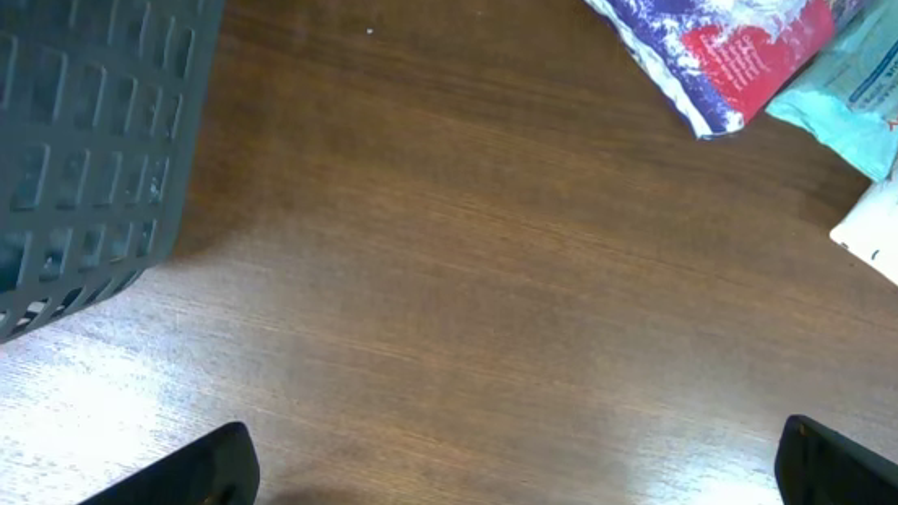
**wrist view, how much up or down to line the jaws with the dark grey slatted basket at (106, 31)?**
6.3 centimeters up

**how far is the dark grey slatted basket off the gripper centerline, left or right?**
18.1 centimeters to the left

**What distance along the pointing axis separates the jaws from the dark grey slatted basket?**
17.9 centimeters

